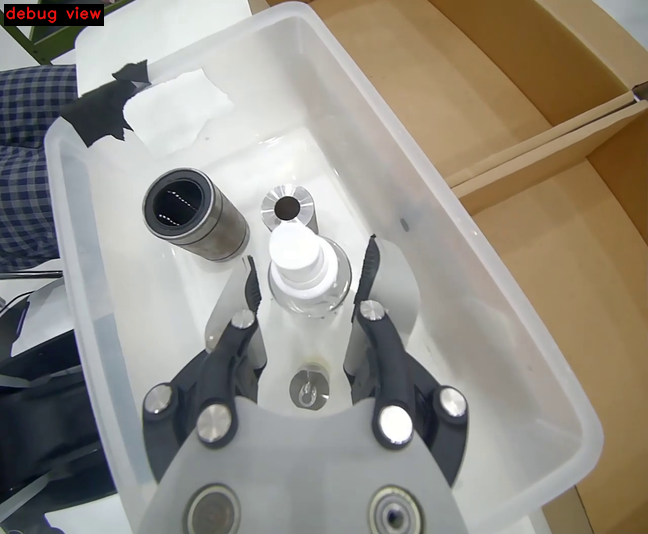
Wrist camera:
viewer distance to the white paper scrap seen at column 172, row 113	17.5 cm
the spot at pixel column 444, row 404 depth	6.5 cm
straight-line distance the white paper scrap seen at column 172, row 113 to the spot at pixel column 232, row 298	16.3 cm
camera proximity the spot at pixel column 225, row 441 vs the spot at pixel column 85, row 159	the spot at pixel column 225, row 441
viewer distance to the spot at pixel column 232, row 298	9.9 cm
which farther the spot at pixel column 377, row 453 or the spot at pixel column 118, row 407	the spot at pixel column 118, row 407
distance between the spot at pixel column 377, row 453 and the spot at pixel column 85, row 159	24.3 cm
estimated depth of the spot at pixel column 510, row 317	10.0 cm
